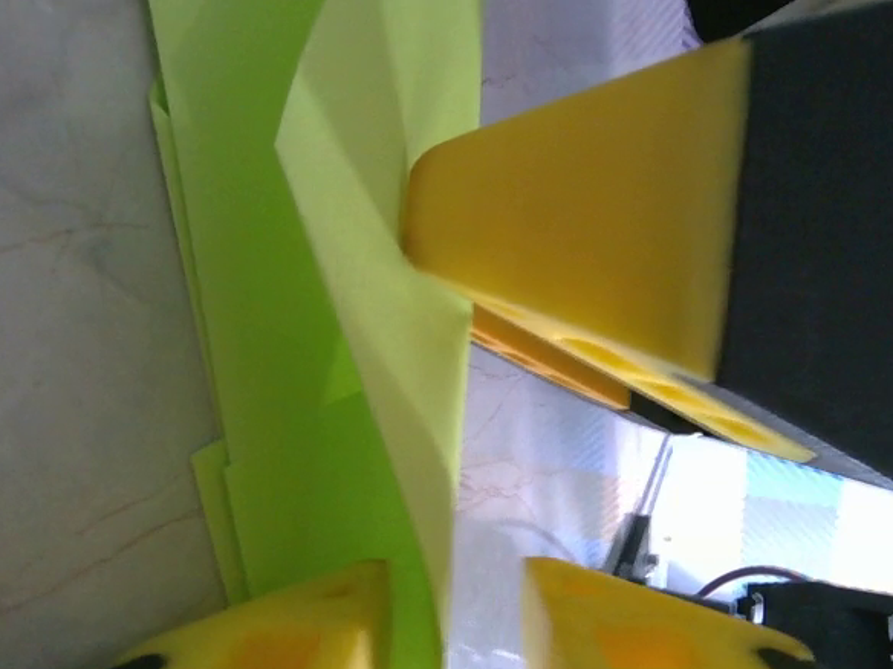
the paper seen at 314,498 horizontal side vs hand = Left.
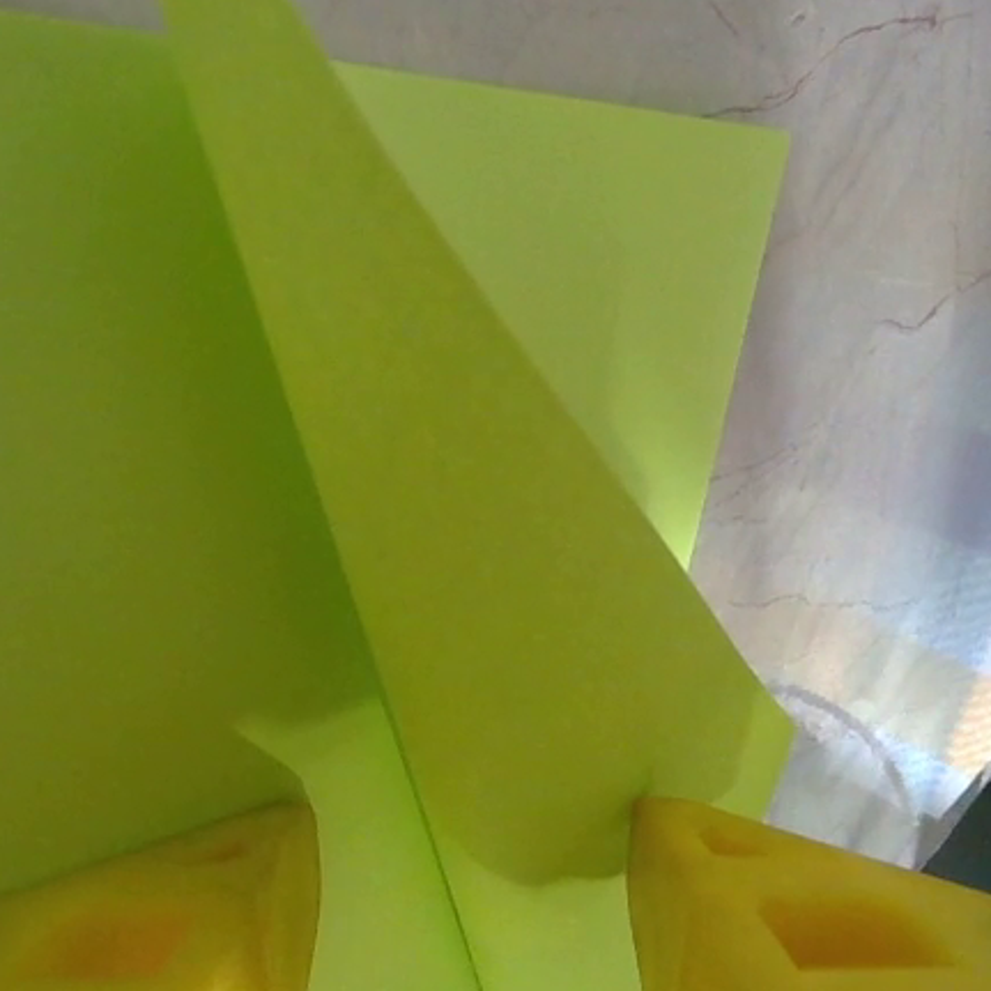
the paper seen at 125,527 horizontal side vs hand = Left.
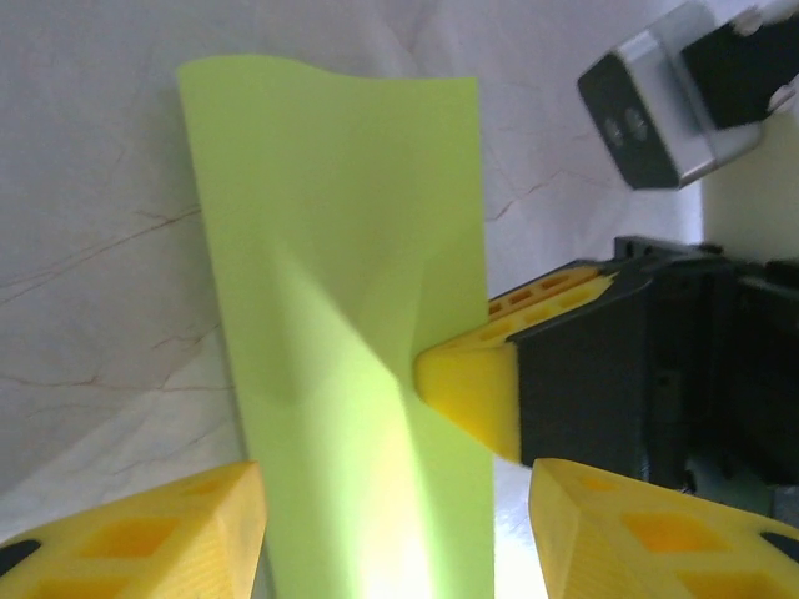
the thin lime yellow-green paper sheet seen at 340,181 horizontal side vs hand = Left.
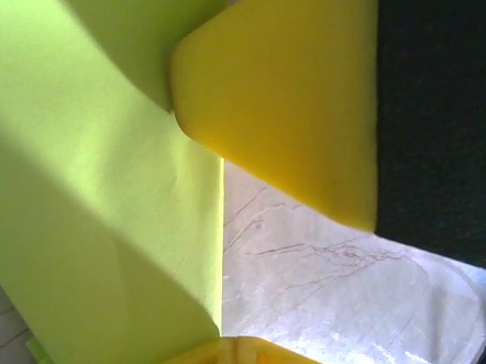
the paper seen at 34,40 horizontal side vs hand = Left.
